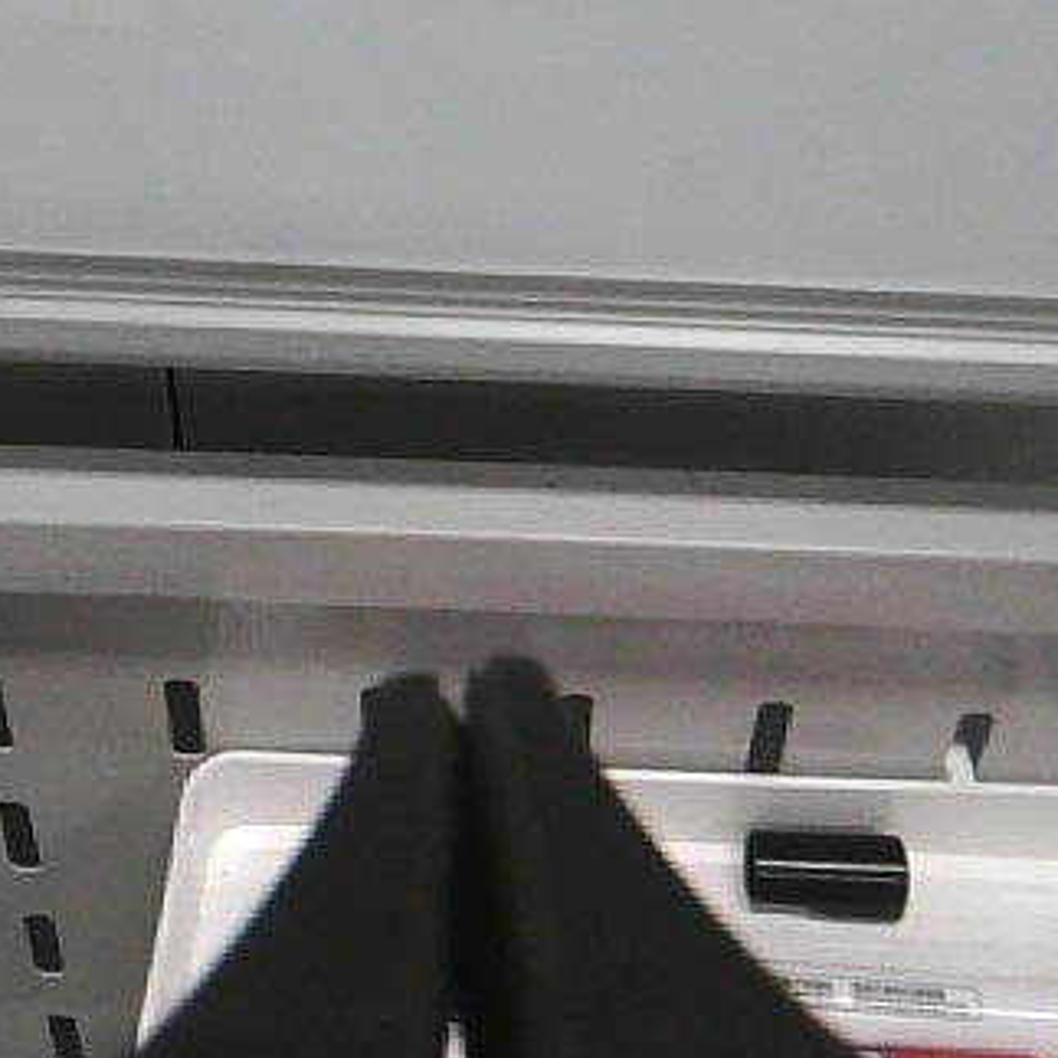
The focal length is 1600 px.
Would a gripper entering from the left border of the photo reach the white tray at (1036,879) sooner than one entering from the right border?
no
If this picture were projected onto a screen, which side would the white tray at (1036,879) be on for the audience in front: right or left?
right
